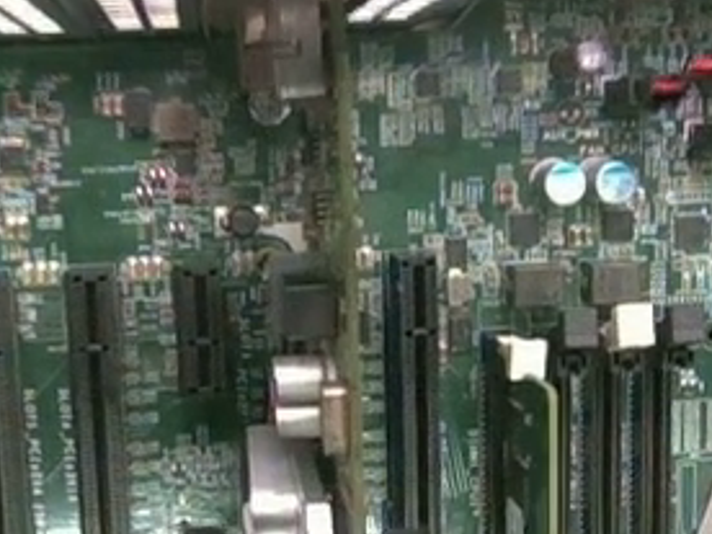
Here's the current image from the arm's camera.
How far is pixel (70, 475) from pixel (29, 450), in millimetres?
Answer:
around 10 millimetres
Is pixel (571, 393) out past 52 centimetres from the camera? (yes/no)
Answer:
no
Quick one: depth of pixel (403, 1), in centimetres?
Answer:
around 16.2 centimetres
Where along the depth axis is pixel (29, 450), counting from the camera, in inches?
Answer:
around 7.8 inches
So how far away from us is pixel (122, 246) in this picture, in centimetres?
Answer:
around 19.7 centimetres
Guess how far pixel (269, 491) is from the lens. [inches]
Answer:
around 5.8 inches
